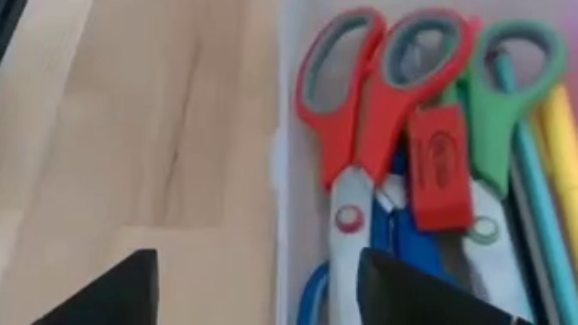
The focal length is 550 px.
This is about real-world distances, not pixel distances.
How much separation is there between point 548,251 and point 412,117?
0.230 feet

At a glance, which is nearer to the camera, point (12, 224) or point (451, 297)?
point (451, 297)

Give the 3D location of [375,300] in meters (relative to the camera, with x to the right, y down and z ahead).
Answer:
(0.015, 0.024, 0.100)

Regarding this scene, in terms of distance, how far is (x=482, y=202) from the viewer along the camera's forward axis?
21.7 cm

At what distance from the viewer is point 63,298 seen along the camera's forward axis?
216mm

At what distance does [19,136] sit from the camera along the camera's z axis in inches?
10.33

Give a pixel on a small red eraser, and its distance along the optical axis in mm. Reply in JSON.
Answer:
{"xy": [439, 168], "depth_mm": 220}

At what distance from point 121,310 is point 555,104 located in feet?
0.726

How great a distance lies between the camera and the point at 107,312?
7.2 centimetres

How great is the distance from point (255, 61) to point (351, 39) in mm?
49

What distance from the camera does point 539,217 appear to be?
8.76 inches

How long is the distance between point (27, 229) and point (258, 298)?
109 millimetres

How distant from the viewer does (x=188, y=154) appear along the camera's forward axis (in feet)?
0.834

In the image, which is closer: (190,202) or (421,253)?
(421,253)

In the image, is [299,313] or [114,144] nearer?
[299,313]

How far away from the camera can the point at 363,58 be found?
0.259 m

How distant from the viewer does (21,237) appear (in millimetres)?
232

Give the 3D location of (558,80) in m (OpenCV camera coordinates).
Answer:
(0.110, -0.034, 0.248)
